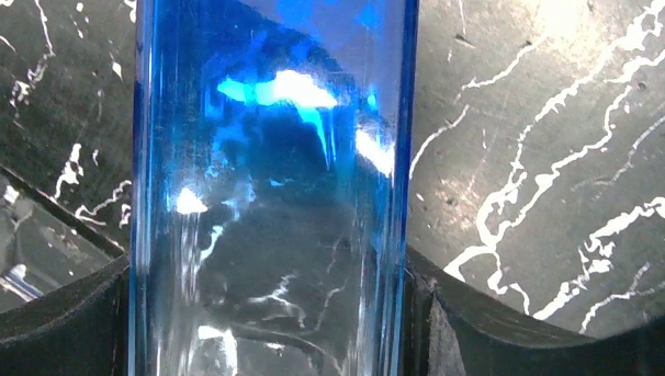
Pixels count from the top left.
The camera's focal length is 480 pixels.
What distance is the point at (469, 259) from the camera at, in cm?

25 centimetres.

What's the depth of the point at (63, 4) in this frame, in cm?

23 centimetres.

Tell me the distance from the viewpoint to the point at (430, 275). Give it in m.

0.11 metres.

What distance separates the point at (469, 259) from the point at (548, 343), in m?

0.19 metres.

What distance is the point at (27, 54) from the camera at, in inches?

10 inches.

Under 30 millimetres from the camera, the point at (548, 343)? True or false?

False.

